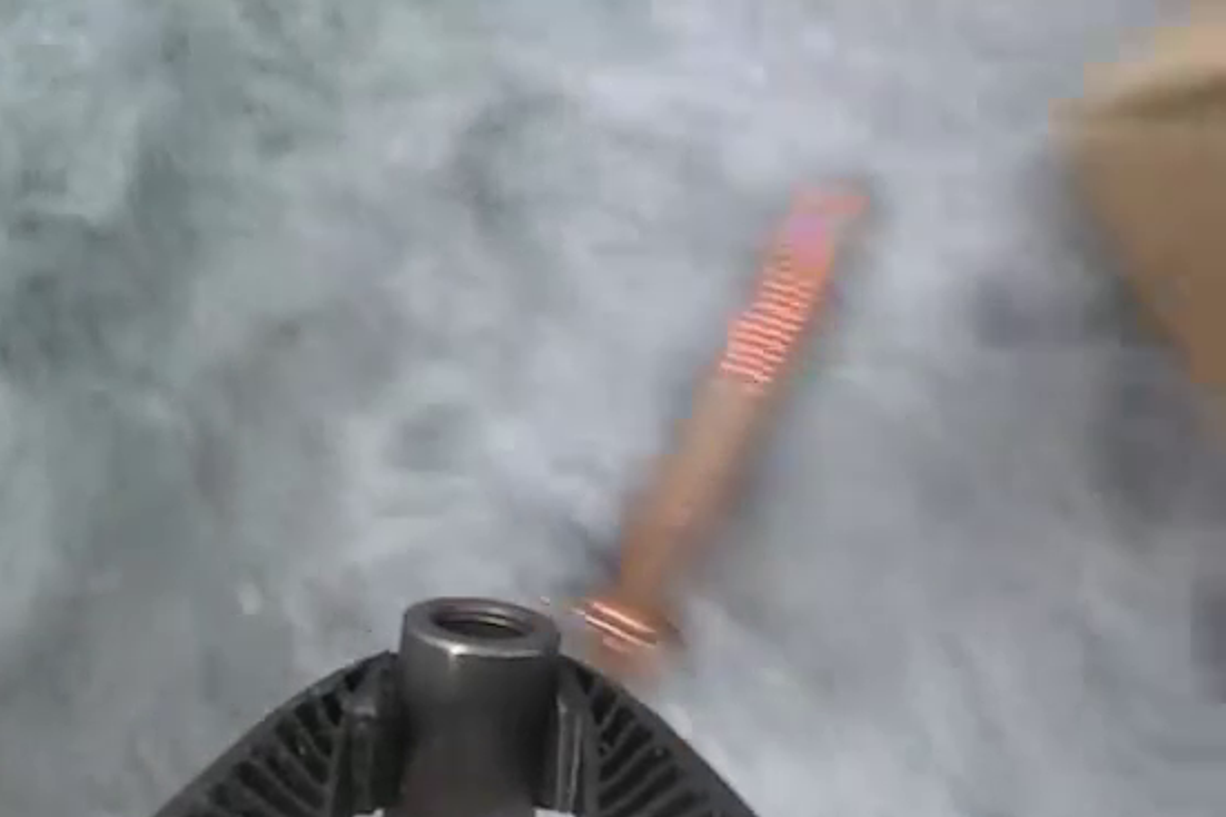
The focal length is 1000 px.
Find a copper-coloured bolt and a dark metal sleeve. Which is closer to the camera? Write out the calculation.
Copper-coloured bolt: at (715, 426), depth ≈ 14.9 cm
Dark metal sleeve: at (463, 775), depth ≈ 11.6 cm
Comparison: 11.6 < 14.9
Closer: dark metal sleeve
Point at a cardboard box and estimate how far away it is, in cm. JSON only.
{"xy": [1160, 192], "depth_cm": 13.7}
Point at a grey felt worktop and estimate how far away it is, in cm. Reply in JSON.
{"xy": [139, 326], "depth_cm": 14.8}
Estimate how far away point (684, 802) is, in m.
0.102
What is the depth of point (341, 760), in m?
0.108
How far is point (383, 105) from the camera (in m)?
0.138
